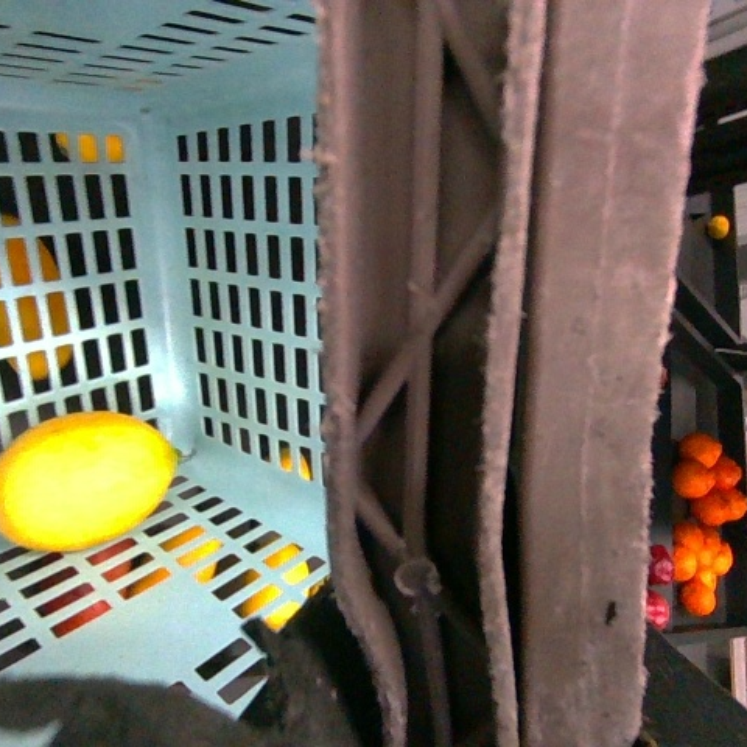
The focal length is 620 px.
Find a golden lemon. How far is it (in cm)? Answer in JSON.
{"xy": [77, 480], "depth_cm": 28.4}
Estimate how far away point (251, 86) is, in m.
0.271
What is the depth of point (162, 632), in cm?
25.5
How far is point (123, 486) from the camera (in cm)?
29.8
